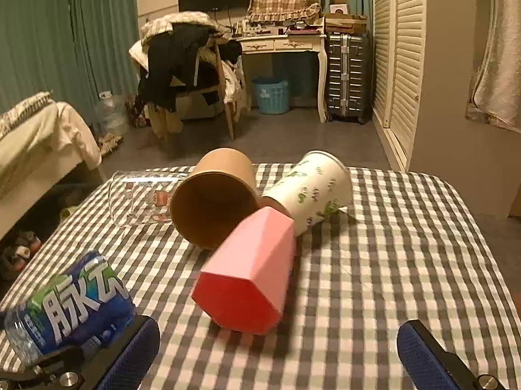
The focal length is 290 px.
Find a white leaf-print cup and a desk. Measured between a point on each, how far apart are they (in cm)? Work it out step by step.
White leaf-print cup: at (310, 190), depth ≈ 26.7 cm
Desk: at (280, 42), depth ≈ 172.8 cm
Offset across the image ≈ 136.5 cm
Depth offset = 172.8 - 26.7 = 146.1 cm
Total distance = √(offset across the image² + depth offset²) = √(136.5² + 146.1²) = 199.9 cm
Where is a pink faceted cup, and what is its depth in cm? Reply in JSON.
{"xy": [250, 273], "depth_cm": 17.7}
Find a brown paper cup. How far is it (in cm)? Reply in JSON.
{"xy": [213, 199], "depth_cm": 30.3}
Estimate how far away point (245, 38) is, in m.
1.75
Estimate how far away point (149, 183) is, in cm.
29.5
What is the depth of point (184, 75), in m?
1.27
